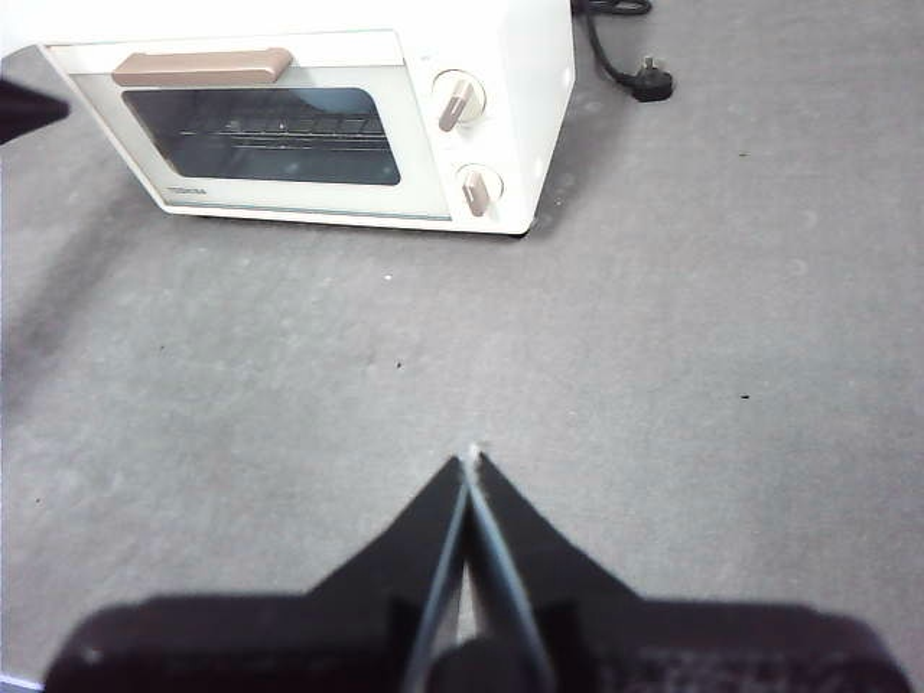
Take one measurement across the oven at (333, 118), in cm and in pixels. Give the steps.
Real size: about 39.1 cm
Endpoints: (96, 118), (563, 118)
Size in the image = 563 - 96 = 467 px
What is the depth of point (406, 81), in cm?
43.2
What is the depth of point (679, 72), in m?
0.651
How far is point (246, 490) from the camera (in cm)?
46.4
